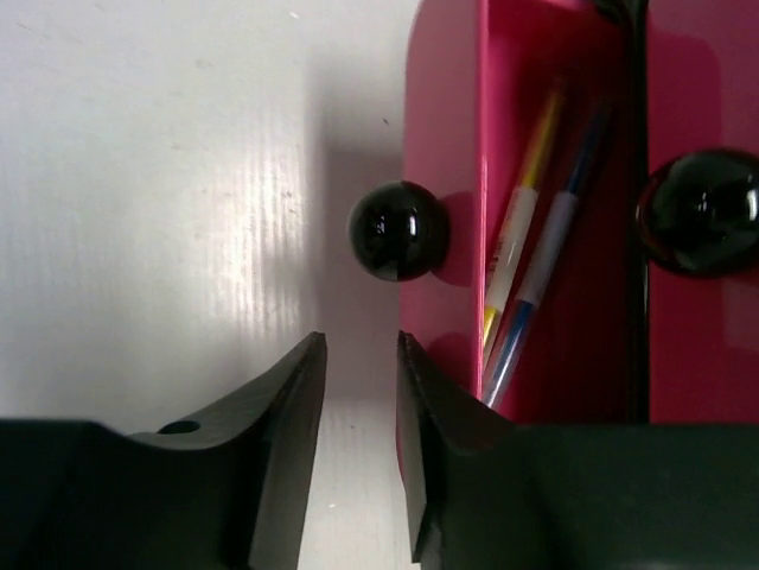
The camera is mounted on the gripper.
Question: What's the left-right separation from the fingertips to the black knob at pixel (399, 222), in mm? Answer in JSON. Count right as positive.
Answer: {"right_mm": 12}

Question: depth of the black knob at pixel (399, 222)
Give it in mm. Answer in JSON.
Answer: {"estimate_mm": 133}

